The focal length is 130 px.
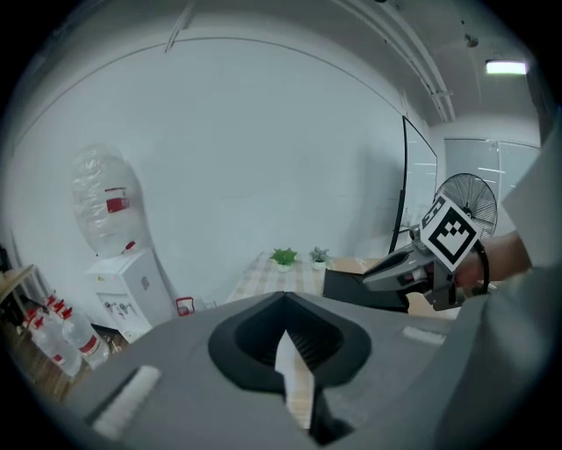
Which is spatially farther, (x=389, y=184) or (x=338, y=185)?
(x=389, y=184)

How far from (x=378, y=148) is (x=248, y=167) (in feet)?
3.559

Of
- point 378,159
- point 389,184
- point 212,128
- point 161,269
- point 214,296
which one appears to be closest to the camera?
point 212,128

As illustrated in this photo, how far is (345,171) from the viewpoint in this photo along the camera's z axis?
834 mm

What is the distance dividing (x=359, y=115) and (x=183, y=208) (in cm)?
133.4

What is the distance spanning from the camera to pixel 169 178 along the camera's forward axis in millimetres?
510

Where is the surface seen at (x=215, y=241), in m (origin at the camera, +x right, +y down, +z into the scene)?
(-0.360, 0.083, 0.669)

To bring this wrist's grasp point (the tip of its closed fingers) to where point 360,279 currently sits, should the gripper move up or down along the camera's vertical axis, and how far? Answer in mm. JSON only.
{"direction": "down", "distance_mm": 120}

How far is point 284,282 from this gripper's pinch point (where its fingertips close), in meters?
0.404

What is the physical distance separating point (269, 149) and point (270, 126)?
0.440 ft

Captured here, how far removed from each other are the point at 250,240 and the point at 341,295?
1.796 ft

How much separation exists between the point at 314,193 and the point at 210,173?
598 millimetres

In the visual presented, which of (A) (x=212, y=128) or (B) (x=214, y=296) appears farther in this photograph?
(B) (x=214, y=296)

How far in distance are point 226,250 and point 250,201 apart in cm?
29.9

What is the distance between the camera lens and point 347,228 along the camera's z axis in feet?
3.189

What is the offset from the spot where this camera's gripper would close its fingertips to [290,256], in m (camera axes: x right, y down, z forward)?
(0.024, 0.069, 0.413)

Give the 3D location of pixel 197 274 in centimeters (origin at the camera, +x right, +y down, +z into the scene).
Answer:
(-49.8, 28.6, 67.4)

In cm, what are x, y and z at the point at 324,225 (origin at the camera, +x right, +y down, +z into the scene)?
(29.0, -0.3, 88.5)

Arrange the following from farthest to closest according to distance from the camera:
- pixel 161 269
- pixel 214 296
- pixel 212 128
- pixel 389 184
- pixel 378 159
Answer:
pixel 389 184, pixel 378 159, pixel 214 296, pixel 161 269, pixel 212 128

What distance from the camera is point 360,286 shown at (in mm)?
346

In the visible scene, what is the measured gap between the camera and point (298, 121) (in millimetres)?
640

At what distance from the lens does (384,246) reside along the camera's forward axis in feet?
4.119

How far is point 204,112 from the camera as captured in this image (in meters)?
0.475

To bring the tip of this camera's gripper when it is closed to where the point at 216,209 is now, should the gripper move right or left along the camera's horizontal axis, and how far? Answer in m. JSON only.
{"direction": "left", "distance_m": 0.343}

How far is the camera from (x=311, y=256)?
551mm

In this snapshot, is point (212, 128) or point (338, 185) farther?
point (338, 185)

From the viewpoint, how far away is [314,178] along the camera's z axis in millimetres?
770
